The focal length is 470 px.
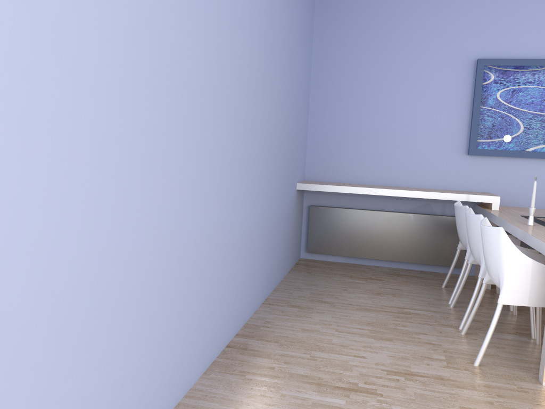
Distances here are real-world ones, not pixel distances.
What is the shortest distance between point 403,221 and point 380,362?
233cm

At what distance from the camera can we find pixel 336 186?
449cm

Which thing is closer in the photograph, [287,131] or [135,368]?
[135,368]

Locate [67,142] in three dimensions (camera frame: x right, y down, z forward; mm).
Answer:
(-546, -164, 1256)

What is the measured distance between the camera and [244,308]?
10.1ft

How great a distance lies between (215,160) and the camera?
235 cm

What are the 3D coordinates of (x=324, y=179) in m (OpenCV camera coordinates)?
(0.55, -0.26, 4.97)

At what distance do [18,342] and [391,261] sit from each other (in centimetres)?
419

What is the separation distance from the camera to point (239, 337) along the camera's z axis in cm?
289

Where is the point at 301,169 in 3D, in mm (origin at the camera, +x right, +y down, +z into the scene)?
(293, -352, 4763)

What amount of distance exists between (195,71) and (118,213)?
0.80 metres

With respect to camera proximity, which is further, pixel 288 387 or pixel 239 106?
pixel 239 106

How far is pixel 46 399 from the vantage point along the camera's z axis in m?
1.25

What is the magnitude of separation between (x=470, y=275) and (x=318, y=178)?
5.96 feet

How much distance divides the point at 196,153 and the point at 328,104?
302 centimetres

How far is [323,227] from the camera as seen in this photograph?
194 inches

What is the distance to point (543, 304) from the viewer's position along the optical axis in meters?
2.57

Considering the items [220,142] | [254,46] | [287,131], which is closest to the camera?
[220,142]

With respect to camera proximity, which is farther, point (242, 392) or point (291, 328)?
point (291, 328)

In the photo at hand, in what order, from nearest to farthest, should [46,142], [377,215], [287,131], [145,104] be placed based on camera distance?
1. [46,142]
2. [145,104]
3. [287,131]
4. [377,215]

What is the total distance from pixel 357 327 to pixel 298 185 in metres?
1.77

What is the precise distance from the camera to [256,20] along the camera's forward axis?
113 inches

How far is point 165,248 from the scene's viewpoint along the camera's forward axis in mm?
1881
